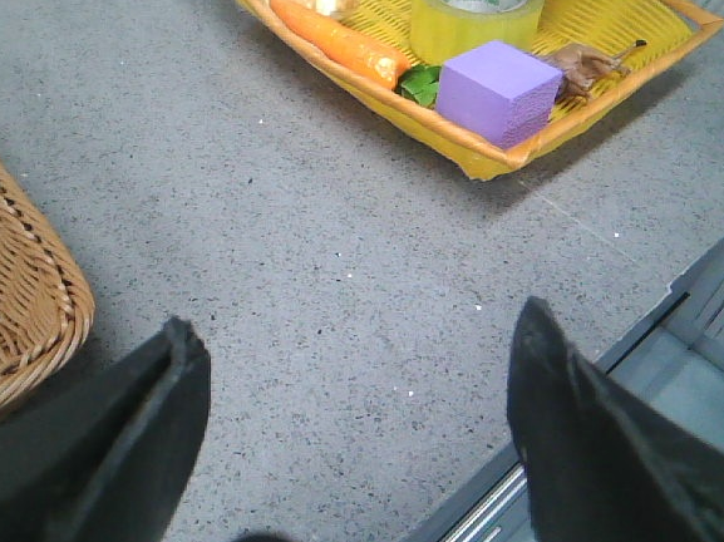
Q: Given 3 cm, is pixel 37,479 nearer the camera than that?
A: No
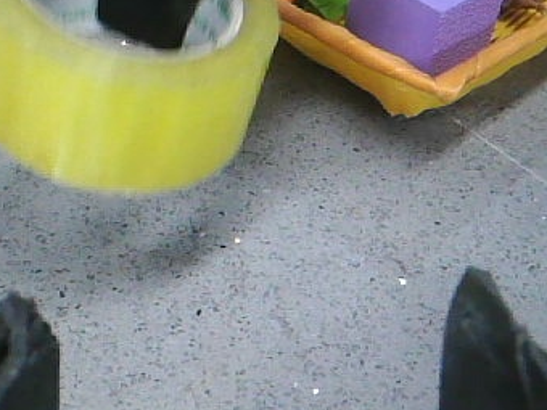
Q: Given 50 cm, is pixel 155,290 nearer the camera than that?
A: Yes
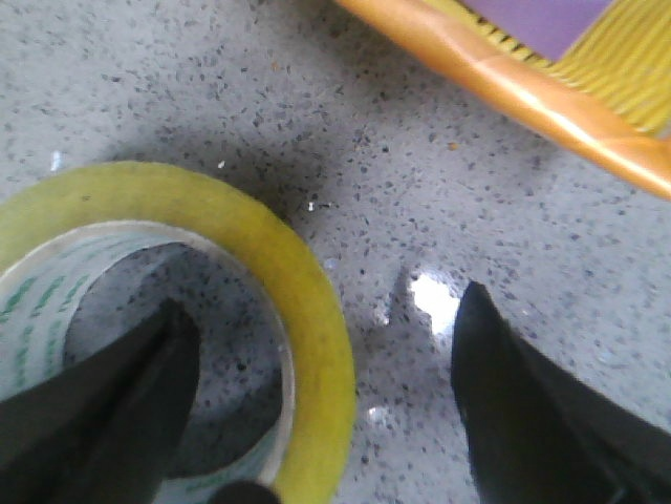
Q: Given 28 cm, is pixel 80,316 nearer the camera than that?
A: Yes
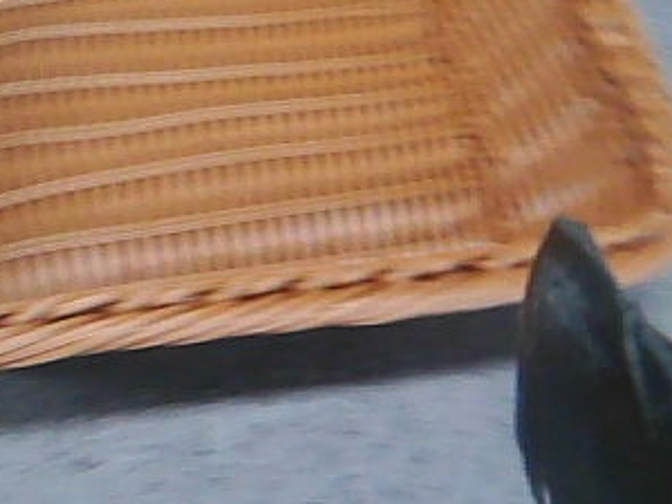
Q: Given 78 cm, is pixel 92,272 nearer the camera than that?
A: Yes
